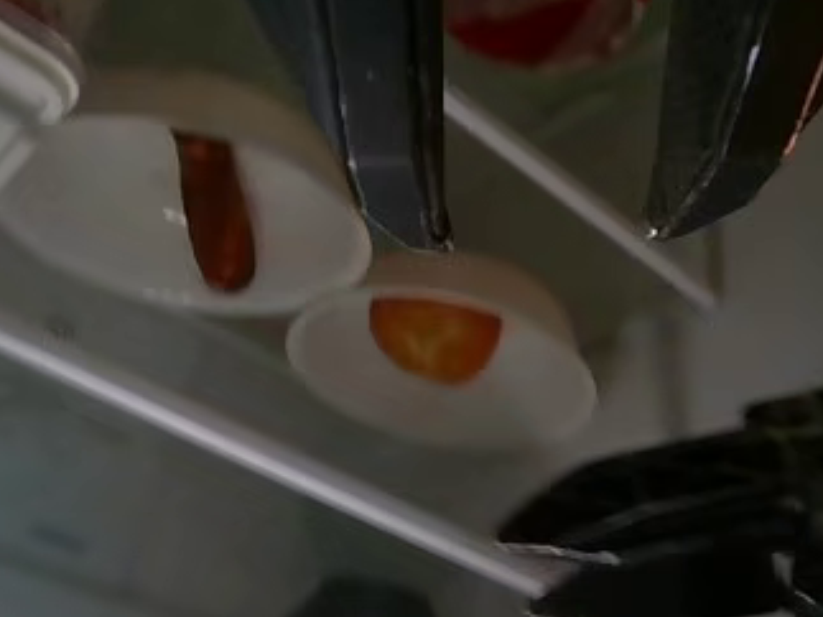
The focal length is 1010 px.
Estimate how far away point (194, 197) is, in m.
0.480
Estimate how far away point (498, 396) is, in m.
0.571
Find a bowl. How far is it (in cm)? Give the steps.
Pixel: (533, 393)
Endpoints: (289, 351), (577, 351)
Size in the image = 577 - 289 = 288 px
Actual size ≈ 16.3 cm
Depth = focal length · actual size / size in the image = 1010 · 16.3 / 288 = 57.2 cm
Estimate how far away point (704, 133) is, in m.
0.088
